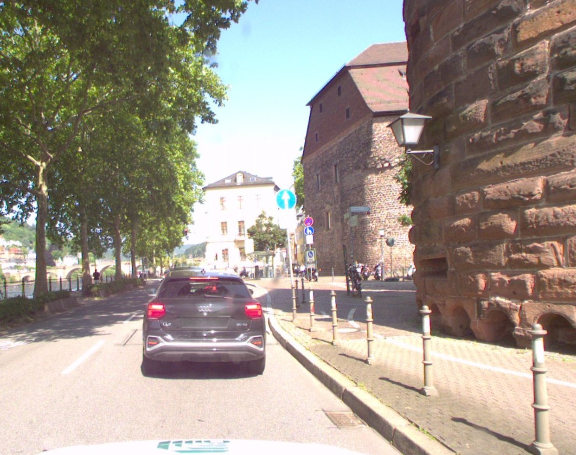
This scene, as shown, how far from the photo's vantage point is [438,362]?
624cm

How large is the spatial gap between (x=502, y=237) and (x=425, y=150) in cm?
201

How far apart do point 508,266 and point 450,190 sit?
1570 mm

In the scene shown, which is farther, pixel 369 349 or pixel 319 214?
pixel 319 214

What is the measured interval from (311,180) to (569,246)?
165 ft

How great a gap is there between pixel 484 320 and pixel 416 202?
277cm

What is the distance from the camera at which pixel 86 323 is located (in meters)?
12.1

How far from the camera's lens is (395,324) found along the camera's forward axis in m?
9.79

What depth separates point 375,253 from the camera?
43.2 meters

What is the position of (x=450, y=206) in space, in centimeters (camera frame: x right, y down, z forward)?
(251, -30, 824)

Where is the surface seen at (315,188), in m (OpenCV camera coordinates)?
(2.48, -4.38, 55.68)

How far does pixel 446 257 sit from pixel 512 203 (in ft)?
4.68

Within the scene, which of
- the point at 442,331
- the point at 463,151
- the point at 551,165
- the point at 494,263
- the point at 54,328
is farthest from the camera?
the point at 54,328

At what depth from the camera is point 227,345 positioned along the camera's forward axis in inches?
230

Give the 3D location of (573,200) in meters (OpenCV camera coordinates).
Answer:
(3.47, -0.29, 6.74)

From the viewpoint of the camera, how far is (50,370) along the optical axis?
610cm

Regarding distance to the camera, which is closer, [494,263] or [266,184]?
[494,263]

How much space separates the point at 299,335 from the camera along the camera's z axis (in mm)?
8732

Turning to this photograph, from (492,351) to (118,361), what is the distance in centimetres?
549

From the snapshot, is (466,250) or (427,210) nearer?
(466,250)

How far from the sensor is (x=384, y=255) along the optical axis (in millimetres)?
34635

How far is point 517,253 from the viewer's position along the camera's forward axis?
23.5 feet

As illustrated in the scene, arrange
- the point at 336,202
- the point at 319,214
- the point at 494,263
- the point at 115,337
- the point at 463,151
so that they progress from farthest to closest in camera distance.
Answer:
the point at 319,214 > the point at 336,202 > the point at 115,337 > the point at 463,151 > the point at 494,263
